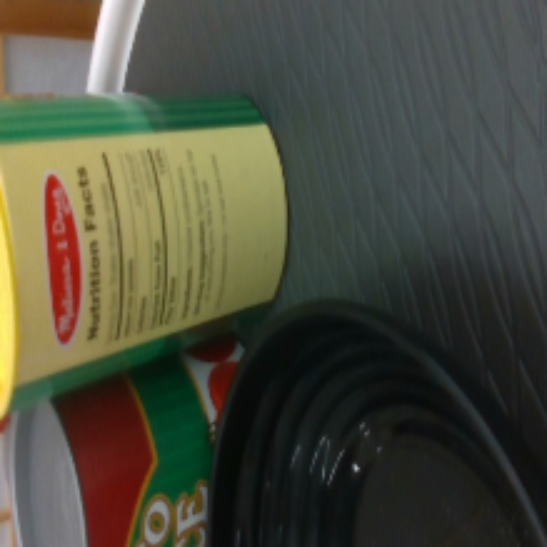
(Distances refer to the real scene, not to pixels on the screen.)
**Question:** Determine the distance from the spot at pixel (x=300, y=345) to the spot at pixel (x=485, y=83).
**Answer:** 2.9 inches

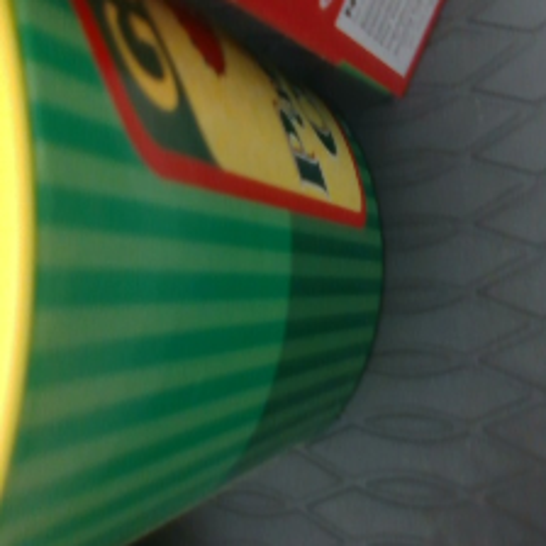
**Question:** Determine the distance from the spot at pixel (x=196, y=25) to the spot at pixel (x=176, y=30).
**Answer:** 0.3 inches

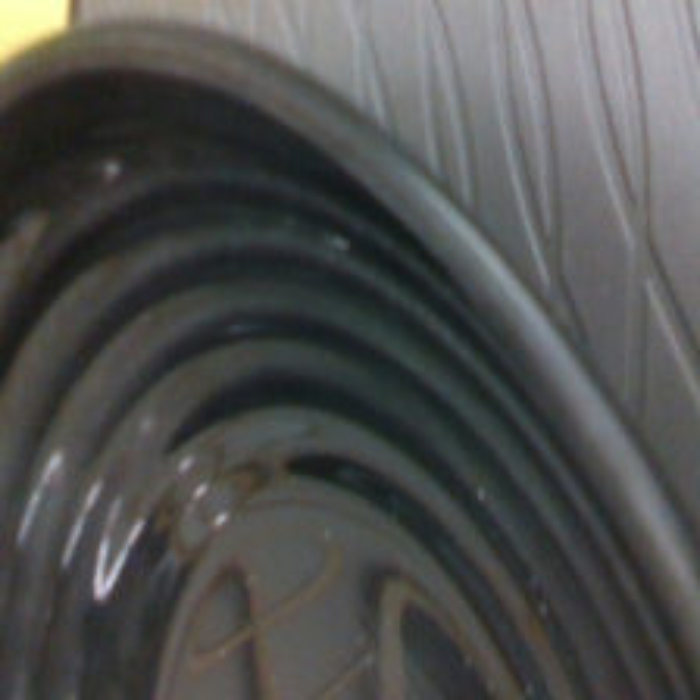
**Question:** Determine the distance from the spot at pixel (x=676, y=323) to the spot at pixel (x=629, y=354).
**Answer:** 0.2 inches

